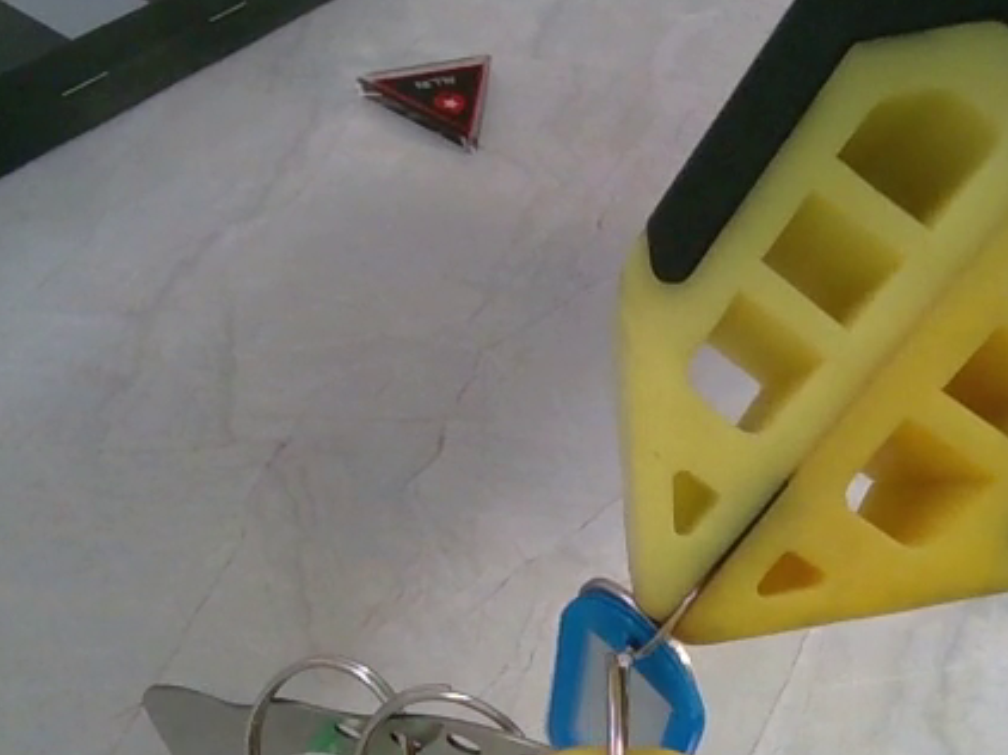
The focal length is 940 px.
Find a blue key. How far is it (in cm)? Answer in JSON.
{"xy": [603, 624], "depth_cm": 10.6}
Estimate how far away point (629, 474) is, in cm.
9.2
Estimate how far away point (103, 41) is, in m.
0.381
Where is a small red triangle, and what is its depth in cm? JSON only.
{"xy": [443, 96], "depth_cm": 44.1}
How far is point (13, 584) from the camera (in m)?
0.278
